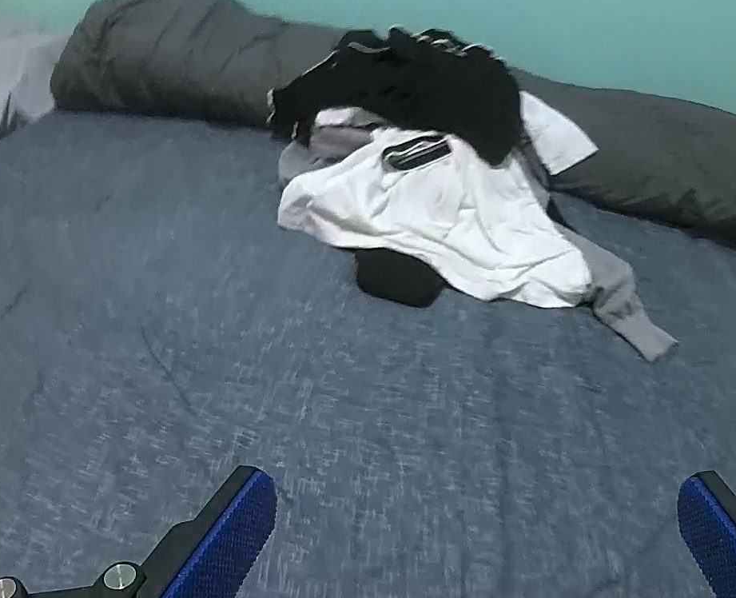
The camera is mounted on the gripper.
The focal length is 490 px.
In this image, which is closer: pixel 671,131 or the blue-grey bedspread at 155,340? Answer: the blue-grey bedspread at 155,340
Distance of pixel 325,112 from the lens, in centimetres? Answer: approx. 76.4 centimetres
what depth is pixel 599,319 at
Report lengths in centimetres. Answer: approx. 60.1 centimetres
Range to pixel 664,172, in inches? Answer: approx. 32.3 inches
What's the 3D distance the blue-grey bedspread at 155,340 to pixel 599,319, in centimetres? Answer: approx. 53.9 centimetres
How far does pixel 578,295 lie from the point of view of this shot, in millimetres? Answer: approx. 611 millimetres
